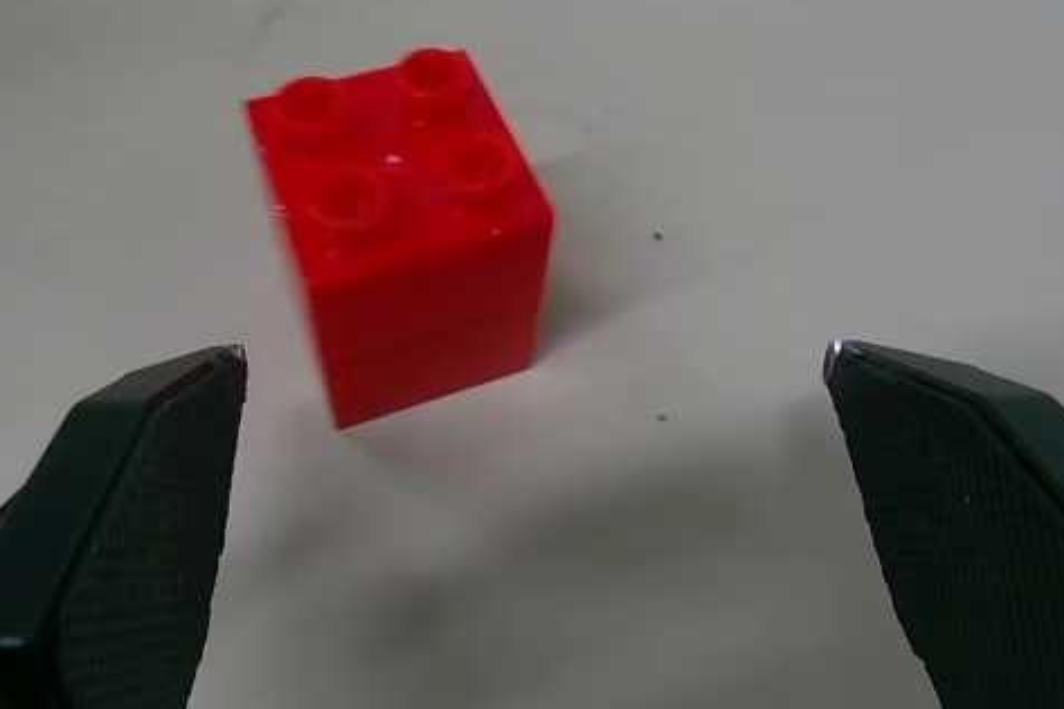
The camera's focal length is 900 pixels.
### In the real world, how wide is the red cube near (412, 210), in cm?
It's about 2.9 centimetres across.

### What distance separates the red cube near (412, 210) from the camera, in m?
I'd say 0.103 metres.

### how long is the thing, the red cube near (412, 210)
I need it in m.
Maybe 0.044 metres.

